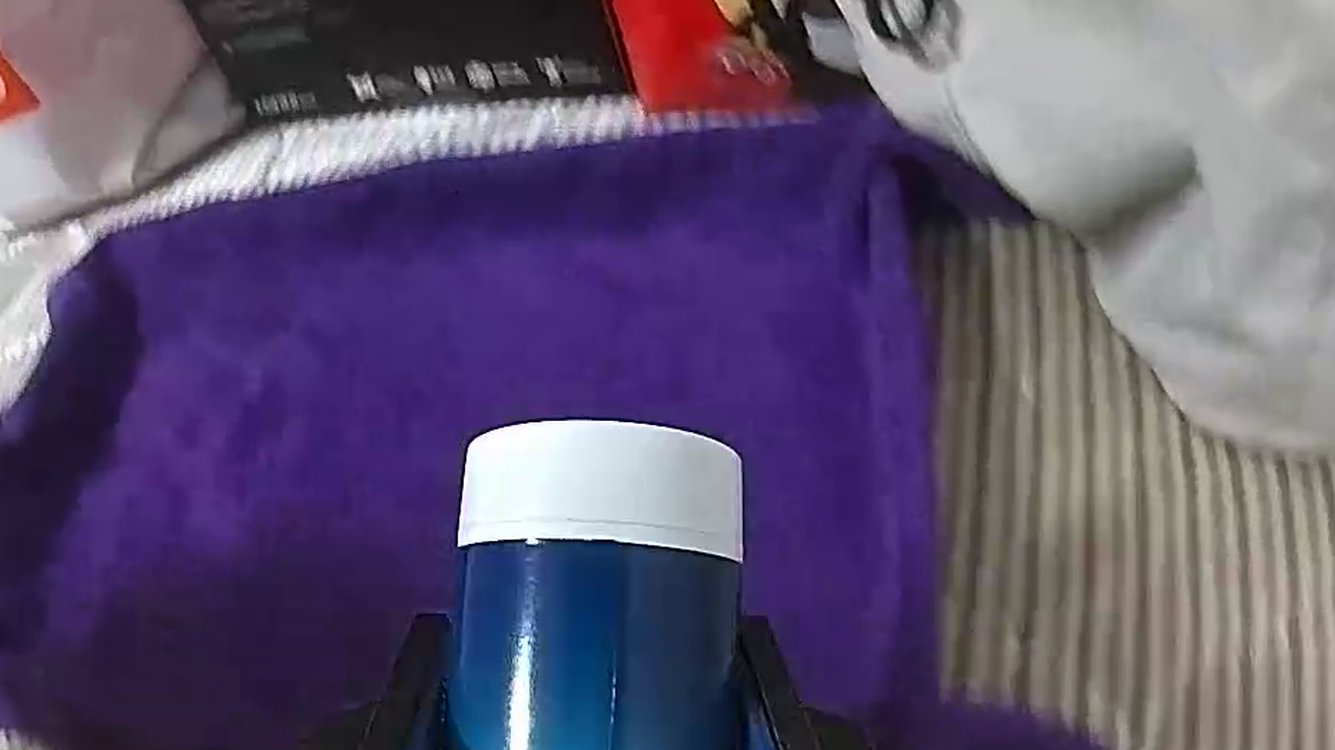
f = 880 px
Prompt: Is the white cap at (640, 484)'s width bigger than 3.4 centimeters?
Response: No

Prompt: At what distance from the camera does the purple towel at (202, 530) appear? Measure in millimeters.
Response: Somewhere near 278 millimeters.

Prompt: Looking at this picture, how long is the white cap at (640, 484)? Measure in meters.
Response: Maybe 0.033 meters.

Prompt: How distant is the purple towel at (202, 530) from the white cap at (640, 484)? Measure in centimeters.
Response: approx 22.9 centimeters

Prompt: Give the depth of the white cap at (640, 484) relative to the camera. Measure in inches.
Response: I'd estimate 3.9 inches.

